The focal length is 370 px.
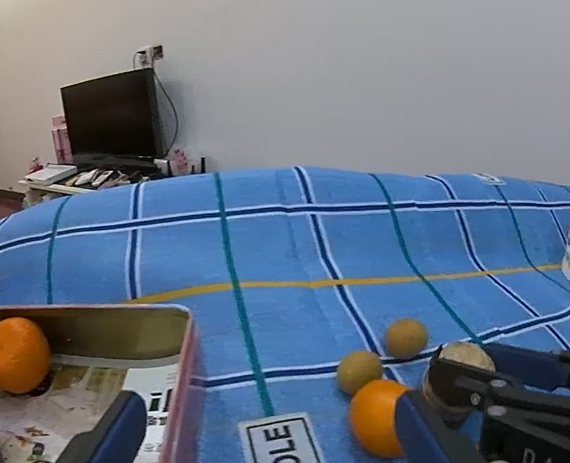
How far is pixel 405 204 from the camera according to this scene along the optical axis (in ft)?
1.135

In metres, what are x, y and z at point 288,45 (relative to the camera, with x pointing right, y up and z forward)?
(0.022, 0.726, 1.308)

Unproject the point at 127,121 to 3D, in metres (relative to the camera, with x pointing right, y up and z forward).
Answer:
(-0.753, 0.565, 1.644)

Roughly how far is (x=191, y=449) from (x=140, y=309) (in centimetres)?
8.2

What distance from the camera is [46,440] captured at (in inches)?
5.86

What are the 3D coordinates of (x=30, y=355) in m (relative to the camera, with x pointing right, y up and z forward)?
(-0.150, -0.067, 0.171)

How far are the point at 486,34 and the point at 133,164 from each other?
1.598 metres

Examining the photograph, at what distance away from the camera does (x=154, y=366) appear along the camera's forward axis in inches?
8.02

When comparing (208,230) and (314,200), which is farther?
(314,200)

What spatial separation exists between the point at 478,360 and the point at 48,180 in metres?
2.204

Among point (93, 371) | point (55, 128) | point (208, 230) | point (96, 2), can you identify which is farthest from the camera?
point (55, 128)

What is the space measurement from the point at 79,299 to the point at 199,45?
4.991 feet

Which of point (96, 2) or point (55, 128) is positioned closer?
point (96, 2)

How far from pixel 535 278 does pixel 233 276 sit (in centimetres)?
29.1

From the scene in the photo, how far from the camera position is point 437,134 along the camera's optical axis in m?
1.193

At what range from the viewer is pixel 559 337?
0.738 ft

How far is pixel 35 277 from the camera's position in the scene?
265 mm

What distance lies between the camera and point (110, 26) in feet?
5.363

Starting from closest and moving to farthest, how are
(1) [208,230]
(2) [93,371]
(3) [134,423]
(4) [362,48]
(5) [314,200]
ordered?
(3) [134,423] < (2) [93,371] < (1) [208,230] < (5) [314,200] < (4) [362,48]

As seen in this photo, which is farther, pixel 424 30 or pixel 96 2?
pixel 96 2

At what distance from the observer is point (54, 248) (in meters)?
0.278

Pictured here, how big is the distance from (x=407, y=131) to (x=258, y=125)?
606mm

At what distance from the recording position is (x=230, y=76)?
1469 mm
